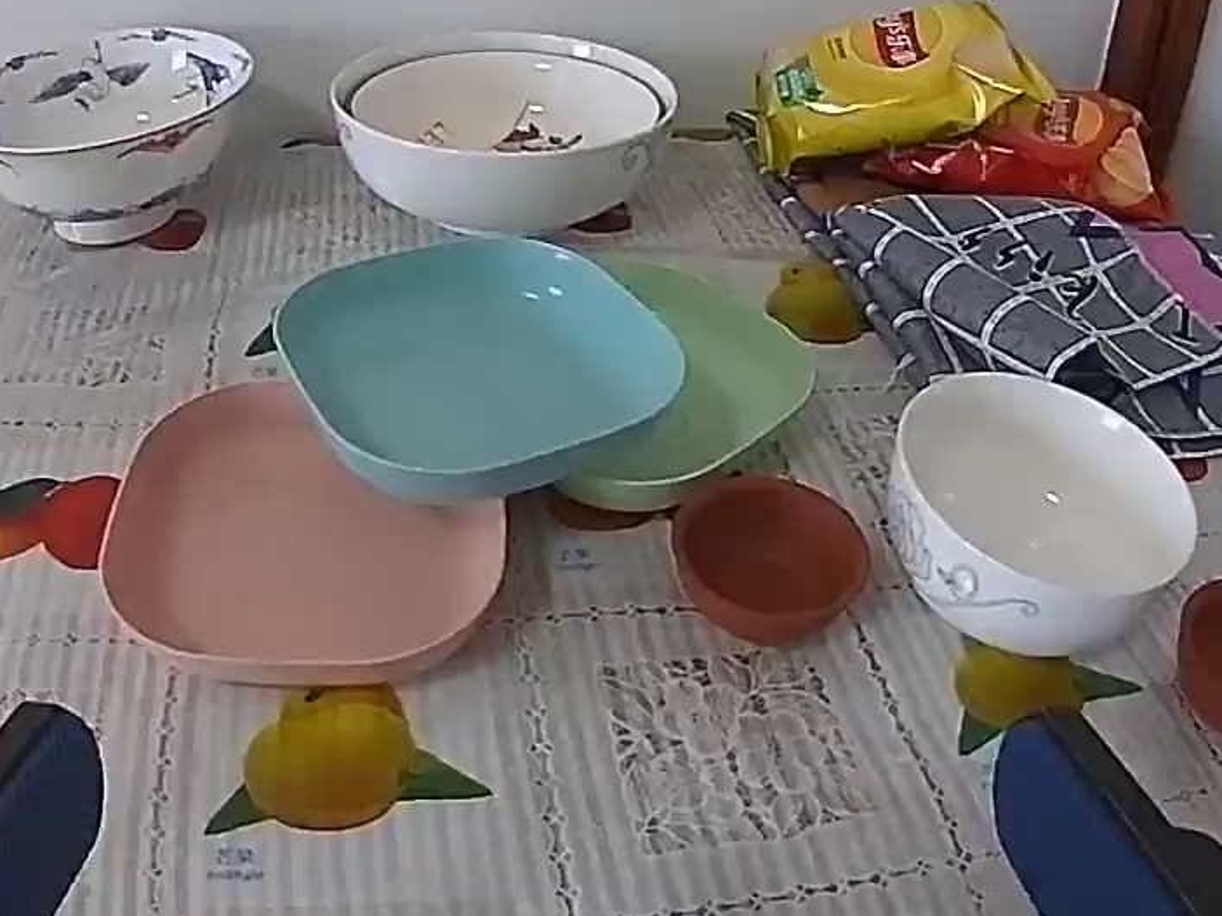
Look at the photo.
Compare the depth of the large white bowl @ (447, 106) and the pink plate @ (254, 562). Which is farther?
The large white bowl is further.

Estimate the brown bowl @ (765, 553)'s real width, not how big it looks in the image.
7.1 centimeters

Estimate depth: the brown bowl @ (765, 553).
39.1 centimeters from the camera.

